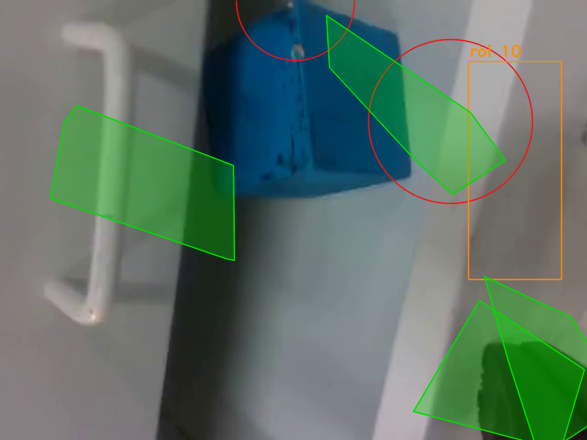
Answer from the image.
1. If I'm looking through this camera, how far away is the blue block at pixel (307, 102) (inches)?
It's 7.2 in away.
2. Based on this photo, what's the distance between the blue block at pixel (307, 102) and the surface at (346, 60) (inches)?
Just about 1.0 in.
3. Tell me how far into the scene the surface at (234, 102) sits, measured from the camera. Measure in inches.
I'd estimate 8.2 in.
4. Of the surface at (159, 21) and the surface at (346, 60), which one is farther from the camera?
The surface at (346, 60) is farther.
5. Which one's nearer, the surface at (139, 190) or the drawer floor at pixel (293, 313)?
The surface at (139, 190) is the nearer one.
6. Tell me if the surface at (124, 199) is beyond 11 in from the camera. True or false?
False.
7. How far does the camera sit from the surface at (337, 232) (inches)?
9.4 in from the camera.
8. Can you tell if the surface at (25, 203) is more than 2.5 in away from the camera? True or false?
True.
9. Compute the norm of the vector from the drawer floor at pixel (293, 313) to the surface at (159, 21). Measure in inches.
Just about 5.7 in.
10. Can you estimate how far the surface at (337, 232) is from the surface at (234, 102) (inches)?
Somewhere around 2.7 in.
